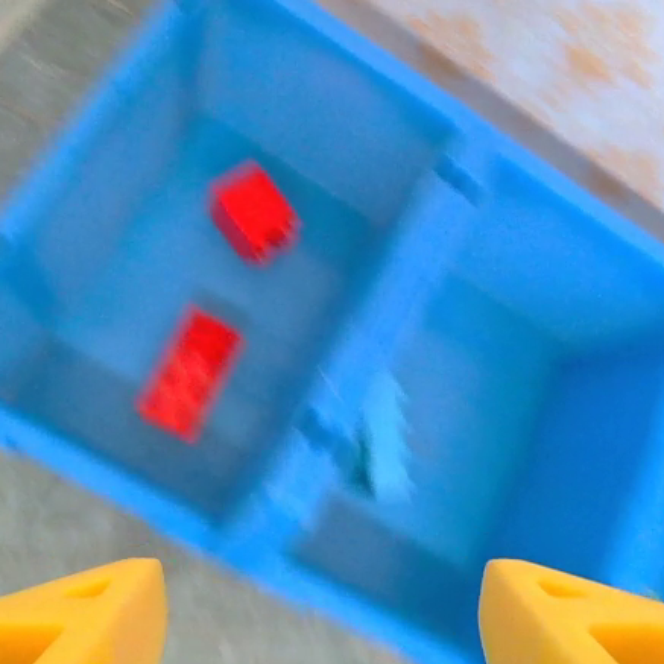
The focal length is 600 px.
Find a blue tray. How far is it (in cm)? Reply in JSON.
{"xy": [603, 414], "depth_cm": 32.9}
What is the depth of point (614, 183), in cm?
40.5
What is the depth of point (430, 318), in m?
0.378
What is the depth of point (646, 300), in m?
0.321
